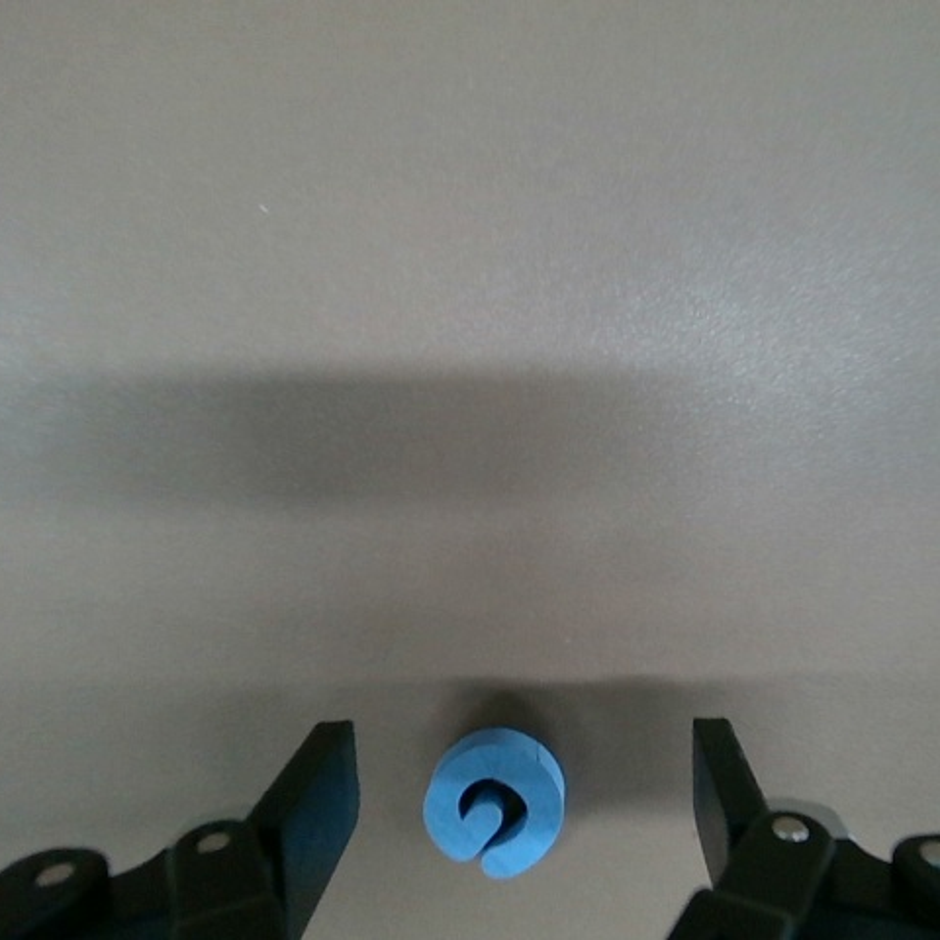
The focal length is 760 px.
Input: Where does the round blue letter sit laterally compared with the fingertips?
Output: I need to move sideways to line up with the round blue letter, and the move is 0.006 metres to the left.
Input: Do the fingers need to come up or go down in the wrist cam's view to aim at the round blue letter?
Output: In image space, the end effector points at the round blue letter after moving down.
